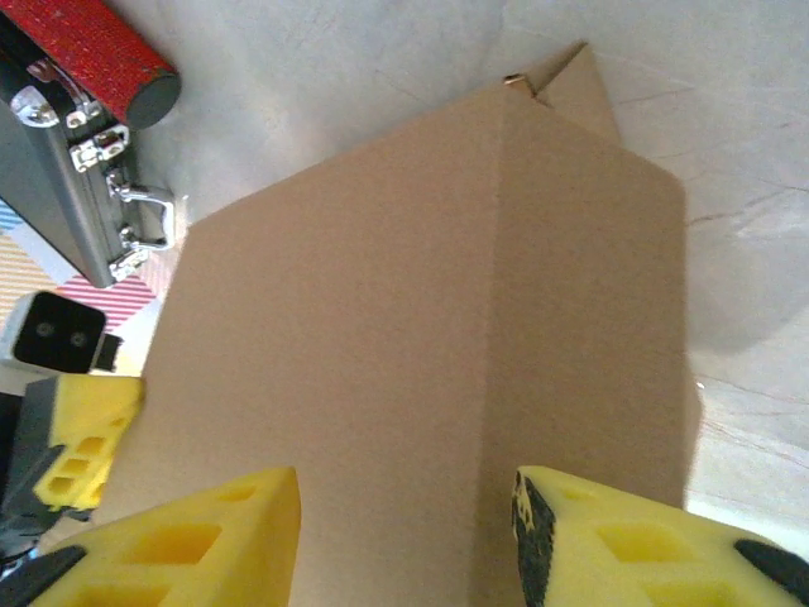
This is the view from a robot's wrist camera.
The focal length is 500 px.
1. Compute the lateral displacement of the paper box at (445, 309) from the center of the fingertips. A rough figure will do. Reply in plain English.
Just about 1 cm right.
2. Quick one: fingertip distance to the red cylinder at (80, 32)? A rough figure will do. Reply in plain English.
That's about 28 cm.
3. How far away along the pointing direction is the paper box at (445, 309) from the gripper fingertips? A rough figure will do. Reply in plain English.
Still 3 cm.
